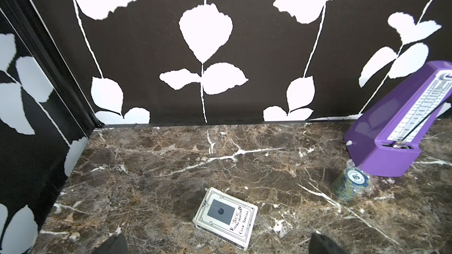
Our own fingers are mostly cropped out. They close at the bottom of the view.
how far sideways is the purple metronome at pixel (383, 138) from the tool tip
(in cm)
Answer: Right: 31.2 cm
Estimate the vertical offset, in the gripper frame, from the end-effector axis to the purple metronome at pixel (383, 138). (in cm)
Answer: Down: 7.1 cm
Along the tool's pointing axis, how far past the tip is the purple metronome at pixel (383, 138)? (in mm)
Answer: About 252 mm
